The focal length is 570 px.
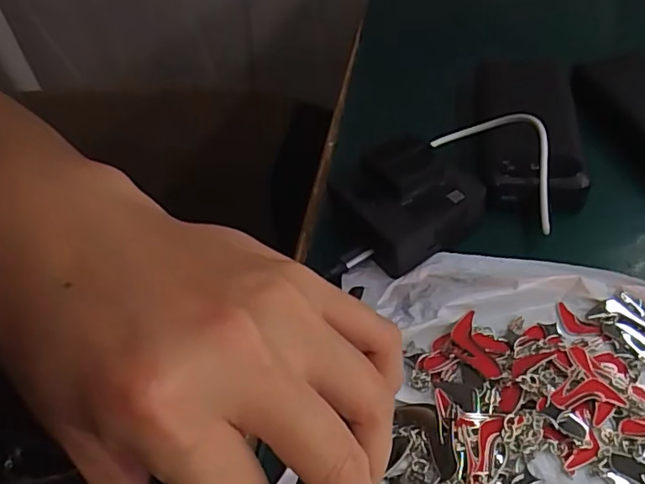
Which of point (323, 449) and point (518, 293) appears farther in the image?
point (518, 293)

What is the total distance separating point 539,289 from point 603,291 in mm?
40

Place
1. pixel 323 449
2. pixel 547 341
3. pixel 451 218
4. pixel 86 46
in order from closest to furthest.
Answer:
pixel 323 449 < pixel 547 341 < pixel 451 218 < pixel 86 46

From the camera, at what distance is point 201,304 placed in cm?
15.7

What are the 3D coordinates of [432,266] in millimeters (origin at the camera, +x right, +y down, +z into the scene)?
(70, 16, 355)

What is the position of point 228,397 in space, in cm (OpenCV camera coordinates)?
(-2.3, 3.9, 14.5)

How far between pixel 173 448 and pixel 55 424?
0.041 meters

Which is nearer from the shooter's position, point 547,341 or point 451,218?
point 547,341

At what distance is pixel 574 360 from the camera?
0.934ft

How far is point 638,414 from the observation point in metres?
0.259

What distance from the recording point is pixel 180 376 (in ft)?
0.459

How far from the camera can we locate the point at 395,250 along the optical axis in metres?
0.335

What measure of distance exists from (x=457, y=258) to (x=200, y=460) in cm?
24.9

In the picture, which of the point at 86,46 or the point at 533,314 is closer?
the point at 533,314

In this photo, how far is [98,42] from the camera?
1.114 meters

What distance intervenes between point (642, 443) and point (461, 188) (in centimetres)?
18.6

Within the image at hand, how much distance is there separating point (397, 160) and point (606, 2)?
23.57 inches

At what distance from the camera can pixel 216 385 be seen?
0.144m

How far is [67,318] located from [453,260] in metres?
0.247

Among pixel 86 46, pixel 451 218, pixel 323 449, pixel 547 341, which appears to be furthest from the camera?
pixel 86 46

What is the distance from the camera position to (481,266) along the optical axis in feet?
1.143

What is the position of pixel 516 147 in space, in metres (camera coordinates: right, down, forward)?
(0.129, -0.062, 0.371)

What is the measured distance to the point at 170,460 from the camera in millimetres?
141
